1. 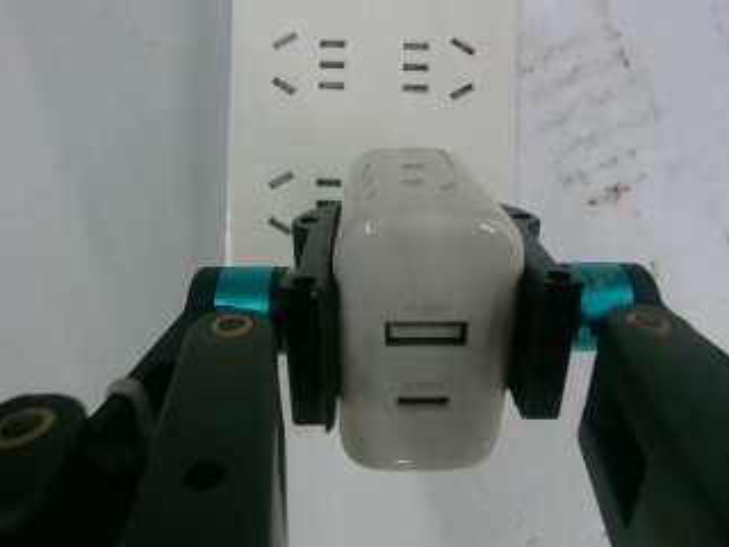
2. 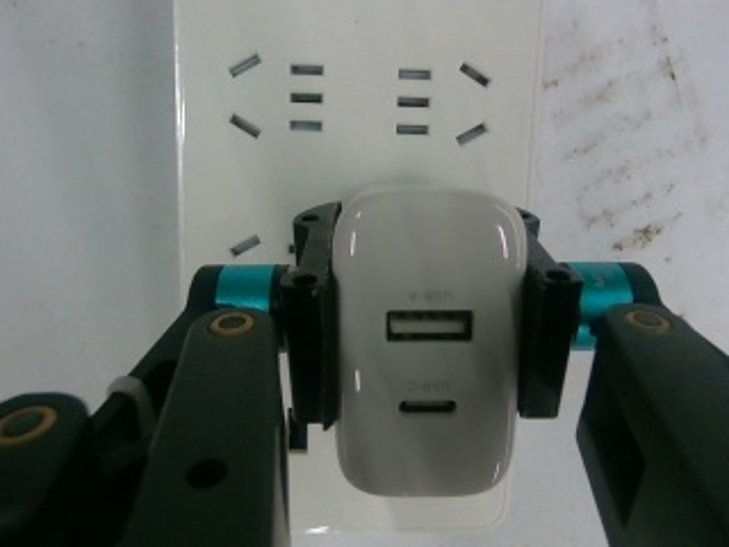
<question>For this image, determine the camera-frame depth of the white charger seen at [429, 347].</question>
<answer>8.9 centimeters.</answer>
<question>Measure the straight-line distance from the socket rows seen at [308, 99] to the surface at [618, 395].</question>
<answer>8.9 centimeters.</answer>
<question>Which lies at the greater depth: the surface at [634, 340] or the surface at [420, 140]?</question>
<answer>The surface at [420, 140].</answer>
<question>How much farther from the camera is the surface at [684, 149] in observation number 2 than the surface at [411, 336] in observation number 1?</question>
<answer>6.0 centimeters.</answer>
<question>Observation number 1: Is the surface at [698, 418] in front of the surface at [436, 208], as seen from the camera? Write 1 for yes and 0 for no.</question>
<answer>1</answer>
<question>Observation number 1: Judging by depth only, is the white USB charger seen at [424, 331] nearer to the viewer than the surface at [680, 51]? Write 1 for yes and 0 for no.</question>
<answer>1</answer>
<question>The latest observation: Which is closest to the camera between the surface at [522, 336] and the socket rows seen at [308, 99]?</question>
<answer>The surface at [522, 336].</answer>
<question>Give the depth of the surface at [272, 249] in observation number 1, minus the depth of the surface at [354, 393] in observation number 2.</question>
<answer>5.6 centimeters.</answer>
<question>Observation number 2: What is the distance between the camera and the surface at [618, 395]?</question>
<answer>6.8 centimeters.</answer>
